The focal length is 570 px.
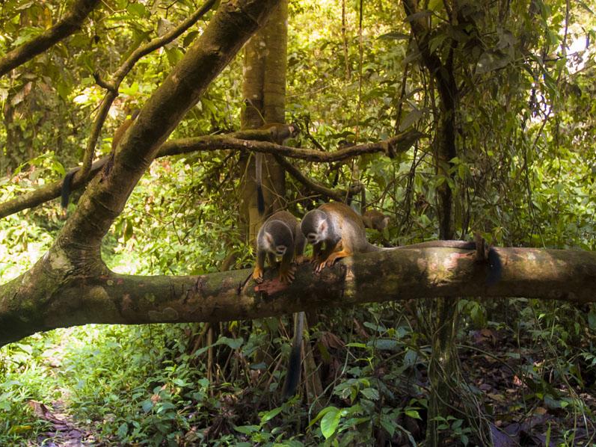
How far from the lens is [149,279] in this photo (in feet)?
9.48

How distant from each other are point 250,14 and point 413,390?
3.05 metres

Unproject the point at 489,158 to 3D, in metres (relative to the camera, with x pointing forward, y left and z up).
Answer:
(3.80, -1.25, 0.43)

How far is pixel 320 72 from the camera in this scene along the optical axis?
6708 millimetres

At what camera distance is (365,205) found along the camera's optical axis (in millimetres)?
4217

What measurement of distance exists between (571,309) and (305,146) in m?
2.71

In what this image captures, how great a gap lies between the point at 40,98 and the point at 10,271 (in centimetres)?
284

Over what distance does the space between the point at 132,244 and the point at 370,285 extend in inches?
174

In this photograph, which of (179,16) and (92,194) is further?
(179,16)

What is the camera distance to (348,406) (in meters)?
4.48

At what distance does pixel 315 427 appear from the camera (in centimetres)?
400

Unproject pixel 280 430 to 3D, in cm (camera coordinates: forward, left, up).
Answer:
(399, 12, -144)

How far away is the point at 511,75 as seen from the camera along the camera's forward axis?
335cm

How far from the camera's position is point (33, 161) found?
4.09 meters

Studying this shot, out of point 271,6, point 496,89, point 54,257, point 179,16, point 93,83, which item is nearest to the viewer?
point 271,6

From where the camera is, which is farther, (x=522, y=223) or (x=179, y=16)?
(x=179, y=16)

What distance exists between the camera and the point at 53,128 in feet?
33.6

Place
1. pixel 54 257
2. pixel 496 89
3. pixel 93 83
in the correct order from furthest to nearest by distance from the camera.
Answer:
pixel 93 83
pixel 496 89
pixel 54 257

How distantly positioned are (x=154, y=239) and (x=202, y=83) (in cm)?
362

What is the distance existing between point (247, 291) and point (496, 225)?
1925 mm

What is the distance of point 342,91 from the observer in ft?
21.1

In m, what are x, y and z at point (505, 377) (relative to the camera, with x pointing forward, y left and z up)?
(5.04, -1.80, -1.34)

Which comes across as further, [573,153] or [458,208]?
[573,153]
